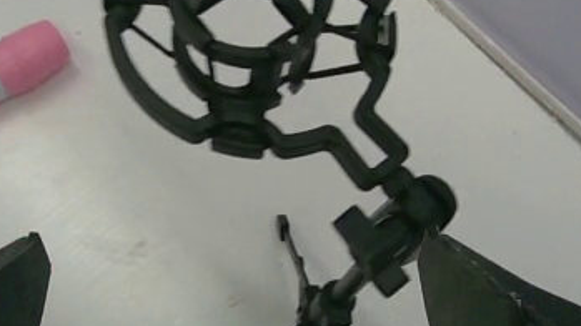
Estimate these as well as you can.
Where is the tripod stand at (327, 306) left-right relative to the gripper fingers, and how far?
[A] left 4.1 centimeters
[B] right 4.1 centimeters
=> B
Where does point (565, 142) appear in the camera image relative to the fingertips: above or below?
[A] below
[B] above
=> B
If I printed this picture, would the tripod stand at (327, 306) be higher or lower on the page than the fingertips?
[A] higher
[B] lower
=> B
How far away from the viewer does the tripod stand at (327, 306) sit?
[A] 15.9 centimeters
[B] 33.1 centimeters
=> B
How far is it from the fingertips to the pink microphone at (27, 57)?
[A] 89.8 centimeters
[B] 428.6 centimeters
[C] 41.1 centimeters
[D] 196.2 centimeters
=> C
